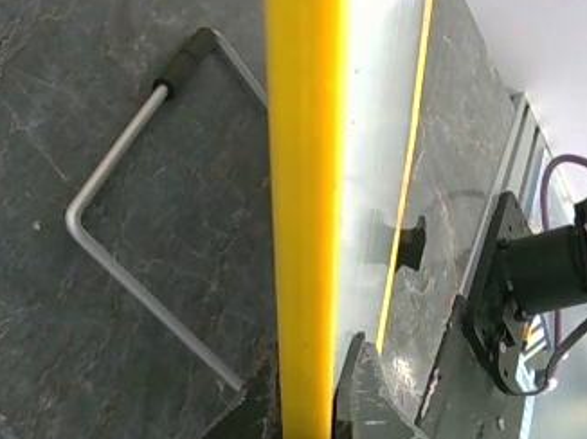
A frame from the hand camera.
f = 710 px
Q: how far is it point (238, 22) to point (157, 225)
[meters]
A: 0.139 meters
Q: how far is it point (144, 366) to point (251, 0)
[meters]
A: 0.217 meters
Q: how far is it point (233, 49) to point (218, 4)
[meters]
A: 0.023 meters
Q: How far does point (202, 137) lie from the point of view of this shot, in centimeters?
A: 32.0 centimeters
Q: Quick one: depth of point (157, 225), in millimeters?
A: 281 millimeters
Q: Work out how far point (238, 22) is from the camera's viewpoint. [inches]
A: 14.6 inches
